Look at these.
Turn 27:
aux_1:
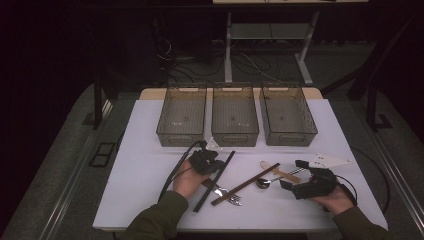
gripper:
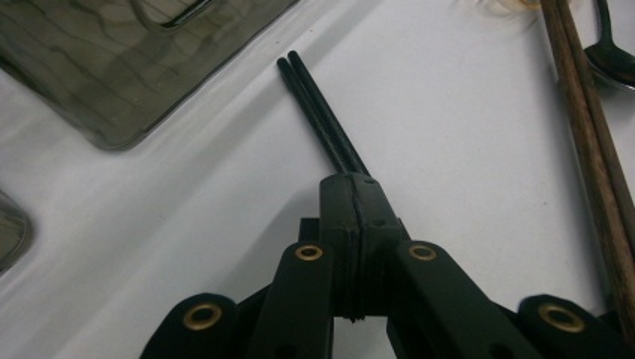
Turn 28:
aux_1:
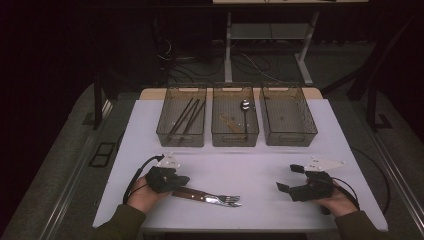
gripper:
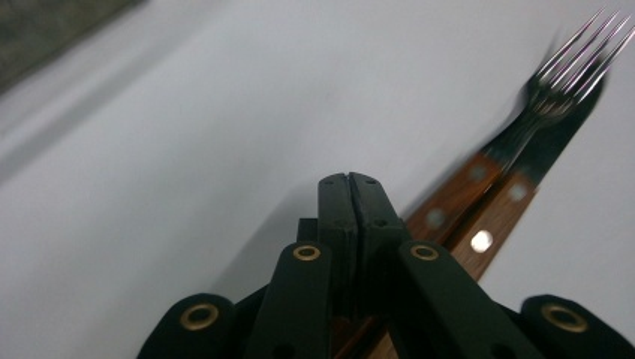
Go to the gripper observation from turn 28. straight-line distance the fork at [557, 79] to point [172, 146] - 7.4 in
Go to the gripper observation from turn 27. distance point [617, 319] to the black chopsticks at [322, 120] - 4.6 in
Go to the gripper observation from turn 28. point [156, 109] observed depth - 5.4 in
